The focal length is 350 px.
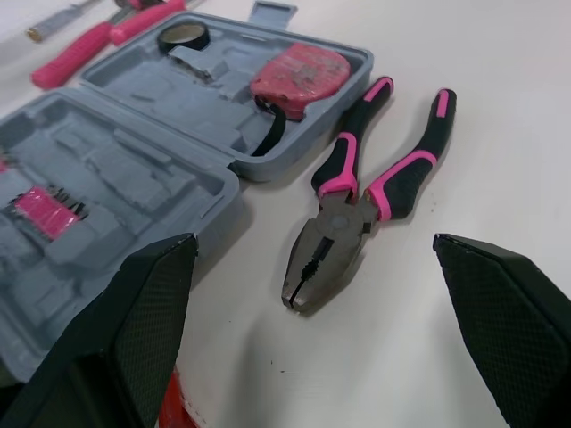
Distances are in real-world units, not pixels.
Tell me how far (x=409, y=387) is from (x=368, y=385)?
15 mm

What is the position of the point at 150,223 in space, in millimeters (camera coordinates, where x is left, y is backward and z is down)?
(72, -186, 4)

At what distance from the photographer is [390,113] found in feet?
0.721

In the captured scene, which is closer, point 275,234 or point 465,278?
point 465,278

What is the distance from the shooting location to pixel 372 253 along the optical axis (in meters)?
0.160

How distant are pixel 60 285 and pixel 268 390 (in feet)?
0.376

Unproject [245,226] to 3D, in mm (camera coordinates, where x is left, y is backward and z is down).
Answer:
(20, -179, 6)

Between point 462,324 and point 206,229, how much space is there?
110 mm

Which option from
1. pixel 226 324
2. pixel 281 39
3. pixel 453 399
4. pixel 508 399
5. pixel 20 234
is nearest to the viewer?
pixel 508 399

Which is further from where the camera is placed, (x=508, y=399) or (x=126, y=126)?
(x=126, y=126)

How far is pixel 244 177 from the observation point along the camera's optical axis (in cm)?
20.0

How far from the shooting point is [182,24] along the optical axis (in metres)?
0.303

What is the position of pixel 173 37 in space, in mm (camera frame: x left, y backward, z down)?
(94, -291, -150)

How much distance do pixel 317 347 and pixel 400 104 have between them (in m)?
0.163

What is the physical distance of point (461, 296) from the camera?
8.8 cm

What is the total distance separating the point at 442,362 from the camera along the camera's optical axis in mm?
127

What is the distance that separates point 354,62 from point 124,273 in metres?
0.214

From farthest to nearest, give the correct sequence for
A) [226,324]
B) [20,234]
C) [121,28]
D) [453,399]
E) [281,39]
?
[121,28]
[281,39]
[20,234]
[226,324]
[453,399]

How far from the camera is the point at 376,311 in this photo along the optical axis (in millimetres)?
143

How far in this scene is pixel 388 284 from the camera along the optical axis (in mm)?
149

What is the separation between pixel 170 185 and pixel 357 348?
5.17 inches

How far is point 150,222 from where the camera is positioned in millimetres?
186

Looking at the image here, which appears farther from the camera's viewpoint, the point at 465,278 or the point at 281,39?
the point at 281,39
